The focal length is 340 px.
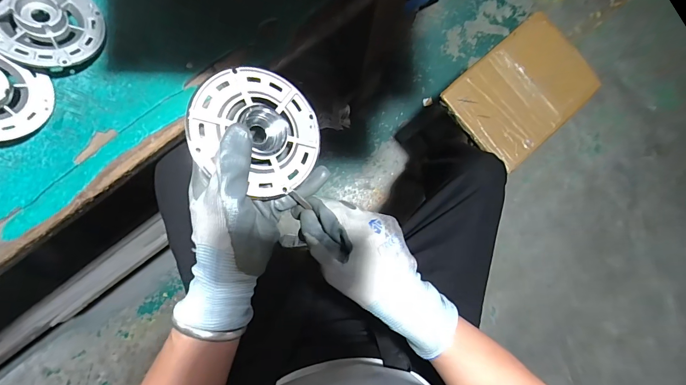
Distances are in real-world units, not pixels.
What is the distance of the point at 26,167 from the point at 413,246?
1.664 feet

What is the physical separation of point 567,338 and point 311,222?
3.952 ft

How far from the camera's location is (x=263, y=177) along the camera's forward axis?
287mm

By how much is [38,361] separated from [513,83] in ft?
4.99

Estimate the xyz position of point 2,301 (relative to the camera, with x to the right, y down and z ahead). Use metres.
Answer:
(-1.154, 0.373, 1.178)

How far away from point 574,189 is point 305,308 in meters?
1.20

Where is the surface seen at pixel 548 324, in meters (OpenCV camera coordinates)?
(0.686, 0.443, 1.094)

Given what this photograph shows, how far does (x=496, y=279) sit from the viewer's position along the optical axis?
114.0 cm

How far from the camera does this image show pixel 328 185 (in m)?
1.15

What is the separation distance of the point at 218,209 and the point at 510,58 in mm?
757

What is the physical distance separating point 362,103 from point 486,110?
424 millimetres

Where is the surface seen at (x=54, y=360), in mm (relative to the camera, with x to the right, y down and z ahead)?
(-865, 506, 1029)

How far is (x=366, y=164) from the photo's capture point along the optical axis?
1.15 metres

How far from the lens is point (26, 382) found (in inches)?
40.28

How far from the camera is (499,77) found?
2.438 feet

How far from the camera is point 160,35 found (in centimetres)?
41.6

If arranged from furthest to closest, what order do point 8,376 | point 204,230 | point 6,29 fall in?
1. point 8,376
2. point 6,29
3. point 204,230

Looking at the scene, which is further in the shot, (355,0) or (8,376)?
(8,376)

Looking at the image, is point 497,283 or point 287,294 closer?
point 287,294

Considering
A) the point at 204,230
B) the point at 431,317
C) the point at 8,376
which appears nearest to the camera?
the point at 204,230

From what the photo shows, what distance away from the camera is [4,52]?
36.7cm

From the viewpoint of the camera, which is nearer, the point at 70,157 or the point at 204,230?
the point at 204,230

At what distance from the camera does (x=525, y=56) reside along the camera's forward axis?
0.77 meters
